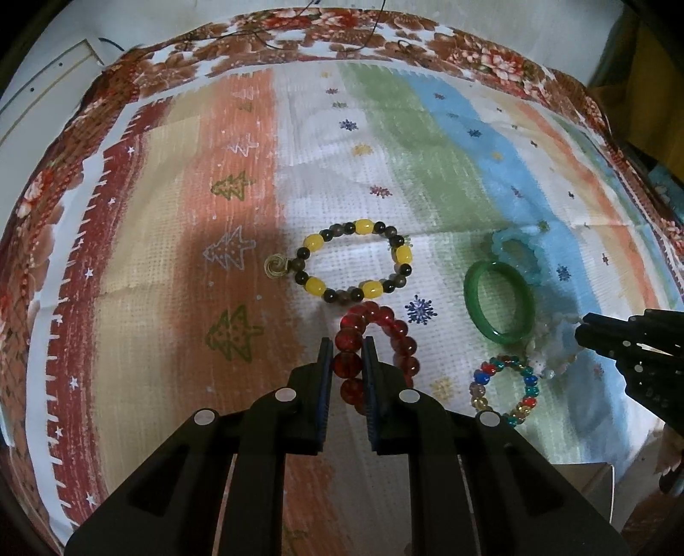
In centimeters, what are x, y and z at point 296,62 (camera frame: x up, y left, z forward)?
(42.1, 9.5, 36.5)

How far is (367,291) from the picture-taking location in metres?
0.184

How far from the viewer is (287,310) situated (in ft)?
0.575

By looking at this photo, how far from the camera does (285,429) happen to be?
0.069 m

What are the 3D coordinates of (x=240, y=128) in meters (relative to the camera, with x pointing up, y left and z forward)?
(0.186, 0.127, 0.258)

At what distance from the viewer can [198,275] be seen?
0.585 ft

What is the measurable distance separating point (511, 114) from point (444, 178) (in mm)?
366

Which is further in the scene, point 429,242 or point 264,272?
point 429,242

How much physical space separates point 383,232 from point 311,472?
0.603 feet

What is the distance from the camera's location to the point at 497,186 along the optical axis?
0.263 meters

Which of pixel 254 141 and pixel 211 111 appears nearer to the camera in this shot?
pixel 254 141

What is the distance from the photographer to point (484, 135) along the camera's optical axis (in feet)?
1.031

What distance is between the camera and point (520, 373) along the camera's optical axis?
0.563 ft

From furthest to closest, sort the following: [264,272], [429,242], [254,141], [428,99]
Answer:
[428,99]
[254,141]
[429,242]
[264,272]

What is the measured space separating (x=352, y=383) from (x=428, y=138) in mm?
302

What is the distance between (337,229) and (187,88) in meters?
0.442

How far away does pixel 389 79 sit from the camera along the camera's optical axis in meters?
0.358
